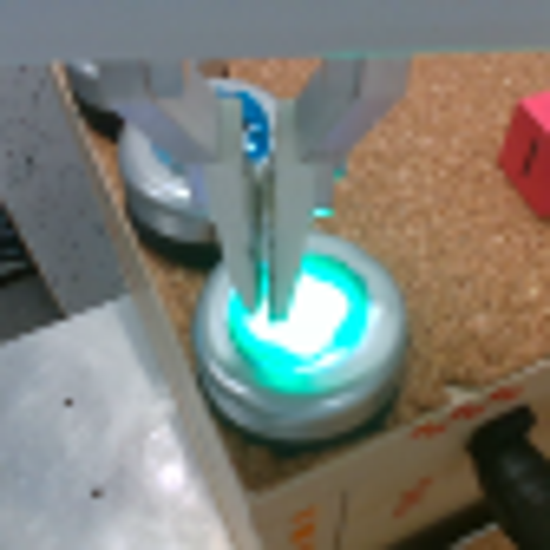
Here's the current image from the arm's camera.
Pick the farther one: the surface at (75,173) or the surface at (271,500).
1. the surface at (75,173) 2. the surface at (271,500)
1

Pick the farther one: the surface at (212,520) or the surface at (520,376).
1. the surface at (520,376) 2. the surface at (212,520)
2

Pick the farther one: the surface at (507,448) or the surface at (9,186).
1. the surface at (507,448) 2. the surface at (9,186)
2

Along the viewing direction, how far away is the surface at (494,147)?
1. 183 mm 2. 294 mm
2

